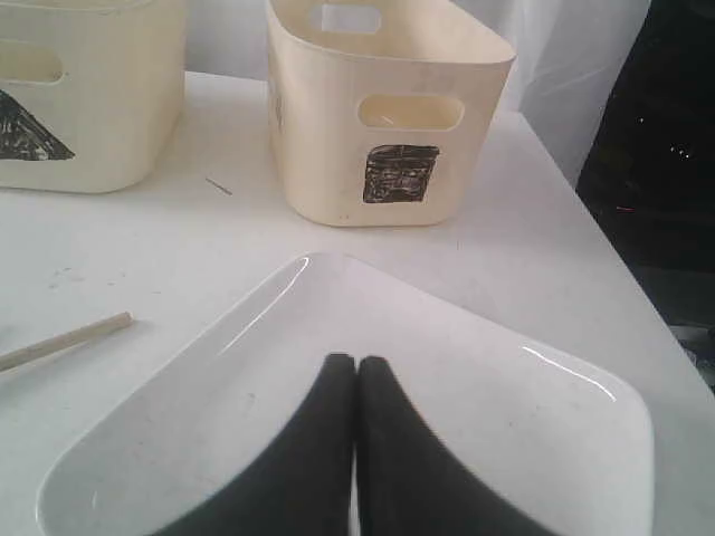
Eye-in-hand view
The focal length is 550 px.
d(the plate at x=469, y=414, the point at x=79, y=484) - 20.1 centimetres
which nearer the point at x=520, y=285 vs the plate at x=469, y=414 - the plate at x=469, y=414
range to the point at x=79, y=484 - 25.4 centimetres
